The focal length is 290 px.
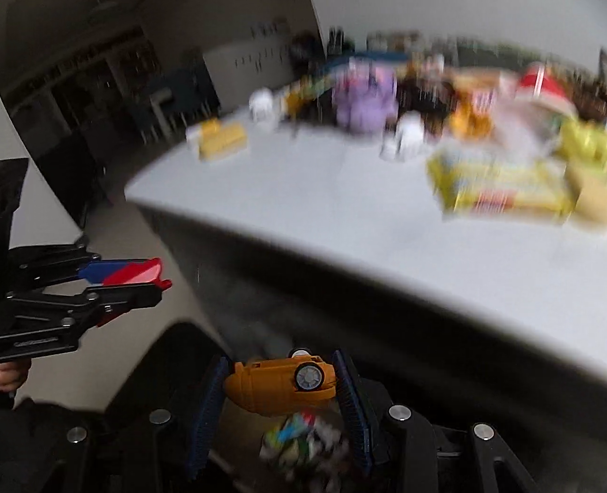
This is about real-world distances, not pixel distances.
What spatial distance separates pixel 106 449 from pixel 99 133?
5.132m

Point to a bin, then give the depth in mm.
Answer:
(306,457), 536 mm

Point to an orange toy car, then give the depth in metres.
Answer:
(282, 384), 0.100 metres

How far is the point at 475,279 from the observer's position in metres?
0.140

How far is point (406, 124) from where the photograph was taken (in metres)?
0.261

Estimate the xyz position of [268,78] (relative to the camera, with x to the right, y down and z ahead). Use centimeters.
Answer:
(-35.8, -195.3, 292.4)

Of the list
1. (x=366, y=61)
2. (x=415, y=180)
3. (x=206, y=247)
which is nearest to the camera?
(x=415, y=180)

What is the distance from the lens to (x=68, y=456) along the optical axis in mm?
41

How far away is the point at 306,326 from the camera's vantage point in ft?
0.944

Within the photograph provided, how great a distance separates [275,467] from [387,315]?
596 millimetres

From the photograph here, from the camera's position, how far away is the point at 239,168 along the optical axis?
0.302m

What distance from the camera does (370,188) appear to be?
22.2cm

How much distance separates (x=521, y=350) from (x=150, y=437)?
6.35 inches

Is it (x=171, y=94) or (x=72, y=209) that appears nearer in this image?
(x=72, y=209)

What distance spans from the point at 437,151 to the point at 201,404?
0.915ft

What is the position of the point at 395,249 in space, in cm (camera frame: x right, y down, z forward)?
(5.5, 0.1, 16.8)

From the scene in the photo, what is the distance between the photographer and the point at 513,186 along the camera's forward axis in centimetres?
17.2

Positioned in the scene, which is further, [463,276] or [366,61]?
[366,61]

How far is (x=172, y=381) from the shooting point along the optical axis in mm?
352

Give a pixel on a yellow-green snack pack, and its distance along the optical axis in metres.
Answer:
[504,188], 0.172 metres
